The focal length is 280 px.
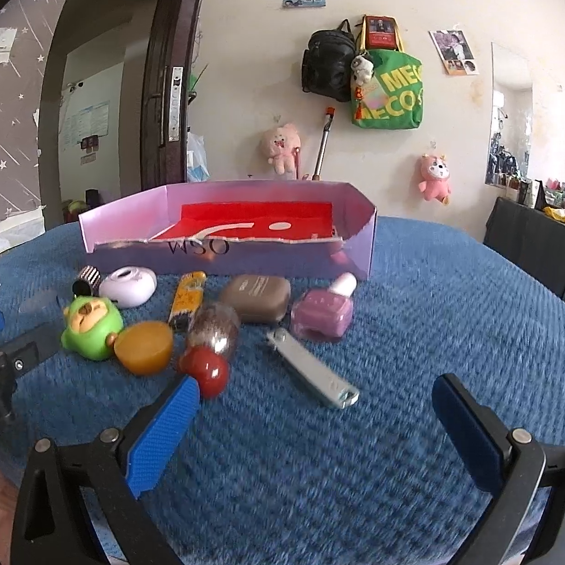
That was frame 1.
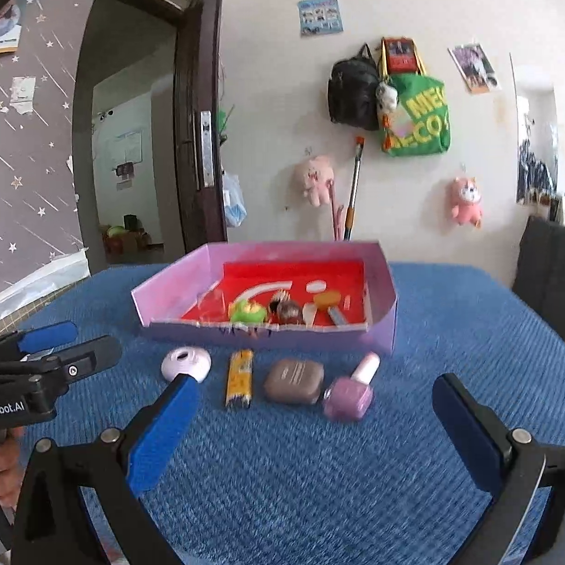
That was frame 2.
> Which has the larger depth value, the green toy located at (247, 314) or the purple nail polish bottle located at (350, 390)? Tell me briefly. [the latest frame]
The green toy is the more distant one.
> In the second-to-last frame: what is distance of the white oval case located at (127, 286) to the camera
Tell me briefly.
It's 18.3 cm away.
